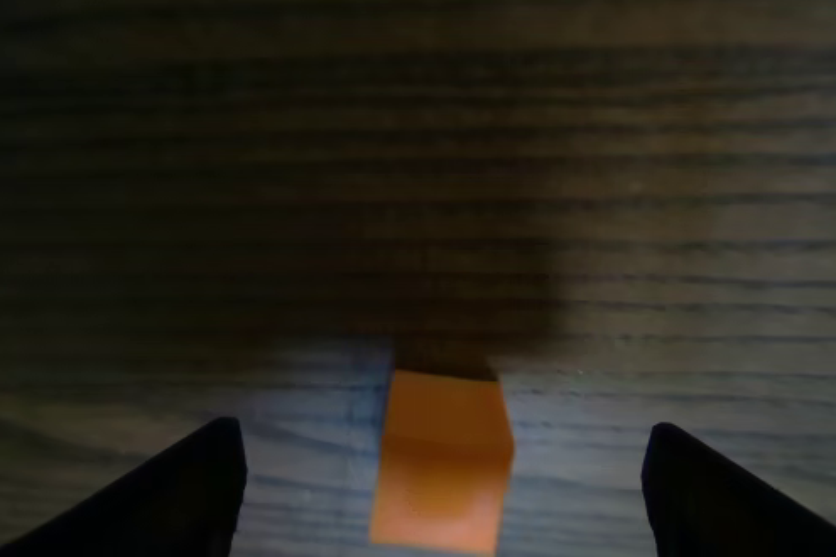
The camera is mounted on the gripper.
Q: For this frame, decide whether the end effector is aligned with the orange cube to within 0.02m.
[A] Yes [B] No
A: [A]
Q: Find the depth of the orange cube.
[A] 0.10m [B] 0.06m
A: [A]
